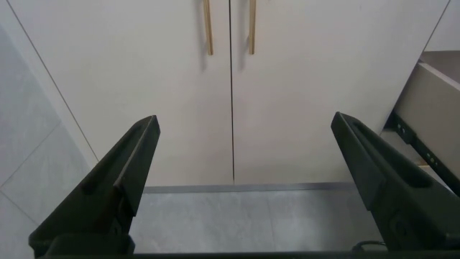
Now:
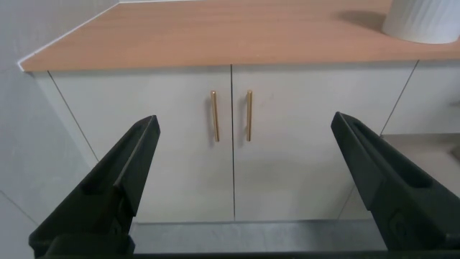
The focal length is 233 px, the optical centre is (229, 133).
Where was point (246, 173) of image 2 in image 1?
[248, 112]
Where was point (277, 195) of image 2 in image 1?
[285, 147]
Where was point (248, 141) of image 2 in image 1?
[251, 55]
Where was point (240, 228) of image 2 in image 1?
[240, 196]
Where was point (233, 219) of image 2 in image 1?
[233, 182]
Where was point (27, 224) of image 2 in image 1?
out of view
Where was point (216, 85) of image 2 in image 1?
out of view
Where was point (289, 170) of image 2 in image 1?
[301, 108]
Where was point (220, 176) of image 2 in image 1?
[215, 118]
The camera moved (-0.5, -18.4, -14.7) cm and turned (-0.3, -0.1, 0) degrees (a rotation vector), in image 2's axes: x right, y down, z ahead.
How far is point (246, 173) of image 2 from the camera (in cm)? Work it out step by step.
Same point in image 1: (248, 112)
Lens distortion: small
Without the rotation = (248, 112) rotated by (0.3, 0.1, 0) degrees = (248, 111)
Shift in y = 111 - 173 = -62 px
Pixels from centre = 111 - 133 = -22 px
Depth = (focal length * move down - pixels from centre * move ahead) / shift = (233 * (-18.4) - (-22) * (-14.7)) / (-62) = (-4287.2 - 323.4) / (-62) = -4610.6 / (-62) = 74.4 cm
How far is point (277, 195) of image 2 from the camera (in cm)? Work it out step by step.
Same point in image 1: (285, 147)
Lens distortion: small
Without the rotation = (285, 147) rotated by (0.3, 0.1, 0) degrees = (285, 146)
Shift in y = 146 - 195 = -49 px
Pixels from centre = 146 - 133 = 13 px
Depth = (focal length * move down - pixels from centre * move ahead) / shift = (233 * (-18.4) - 13 * (-14.7)) / (-49) = (-4287.2 - (-191.1)) / (-49) = -4096.1 / (-49) = 83.6 cm
